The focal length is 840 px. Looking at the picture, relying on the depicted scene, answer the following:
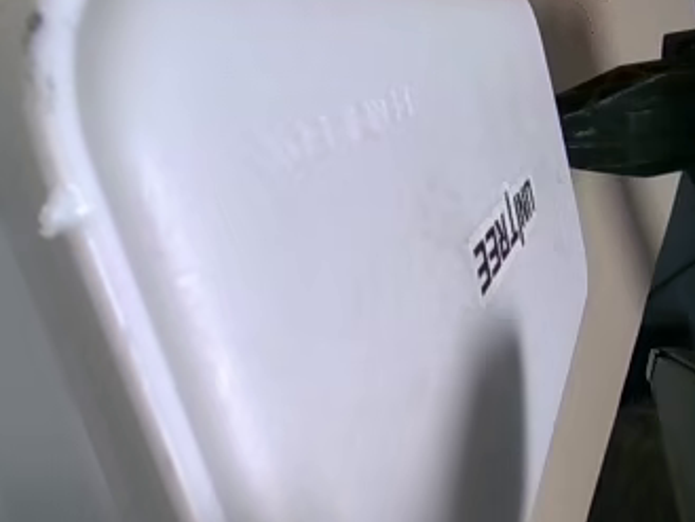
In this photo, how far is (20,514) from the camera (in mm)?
73

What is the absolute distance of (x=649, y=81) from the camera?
263 mm

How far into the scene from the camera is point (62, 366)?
0.224 feet

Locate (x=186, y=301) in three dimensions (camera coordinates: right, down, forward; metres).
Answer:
(-0.013, 0.003, 0.068)

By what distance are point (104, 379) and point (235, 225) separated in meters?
0.018

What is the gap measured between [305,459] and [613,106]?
0.215m

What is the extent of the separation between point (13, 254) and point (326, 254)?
0.104 ft

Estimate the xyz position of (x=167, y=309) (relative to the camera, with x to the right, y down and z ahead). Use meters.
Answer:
(-0.014, 0.004, 0.067)

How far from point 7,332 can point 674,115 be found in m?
0.241

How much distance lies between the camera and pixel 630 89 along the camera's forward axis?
262 mm

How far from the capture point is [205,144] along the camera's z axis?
73mm

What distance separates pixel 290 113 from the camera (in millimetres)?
86

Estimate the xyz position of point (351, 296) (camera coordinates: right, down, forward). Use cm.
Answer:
(0.1, 0.4, 9.0)

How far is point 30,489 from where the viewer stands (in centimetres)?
7.2

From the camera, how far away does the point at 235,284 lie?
7.3 cm

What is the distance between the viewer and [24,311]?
2.69 inches

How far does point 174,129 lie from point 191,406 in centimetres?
2.3

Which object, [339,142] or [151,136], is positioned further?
[339,142]

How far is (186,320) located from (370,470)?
3.0cm

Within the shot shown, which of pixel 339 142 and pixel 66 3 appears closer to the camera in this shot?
pixel 66 3

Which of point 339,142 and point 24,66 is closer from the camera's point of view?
point 24,66
